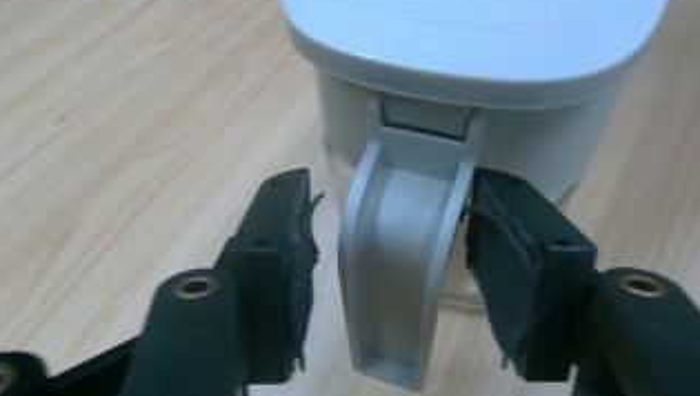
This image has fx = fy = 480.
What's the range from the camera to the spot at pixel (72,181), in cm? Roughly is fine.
23 cm
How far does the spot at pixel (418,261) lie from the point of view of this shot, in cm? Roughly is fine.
10 cm
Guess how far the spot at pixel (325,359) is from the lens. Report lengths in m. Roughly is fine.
0.17 m
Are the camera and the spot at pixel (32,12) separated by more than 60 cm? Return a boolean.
false
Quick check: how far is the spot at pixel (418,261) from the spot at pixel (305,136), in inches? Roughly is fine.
6 in
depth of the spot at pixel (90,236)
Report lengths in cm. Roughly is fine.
21 cm
